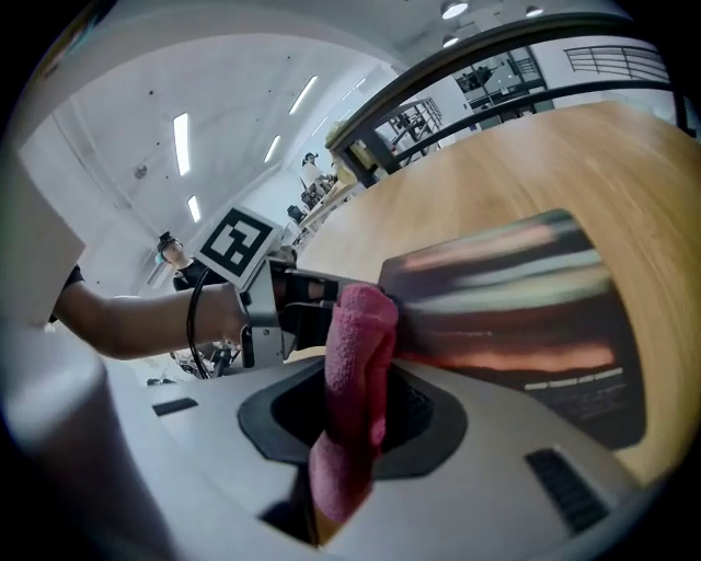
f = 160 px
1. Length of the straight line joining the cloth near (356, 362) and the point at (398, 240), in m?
0.221m.
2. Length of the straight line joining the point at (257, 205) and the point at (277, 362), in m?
5.635m.
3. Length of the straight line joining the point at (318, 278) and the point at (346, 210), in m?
0.537m.
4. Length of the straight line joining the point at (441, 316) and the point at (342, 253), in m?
0.282m.
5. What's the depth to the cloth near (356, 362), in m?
0.075m.
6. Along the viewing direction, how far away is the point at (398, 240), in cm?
26.2cm.
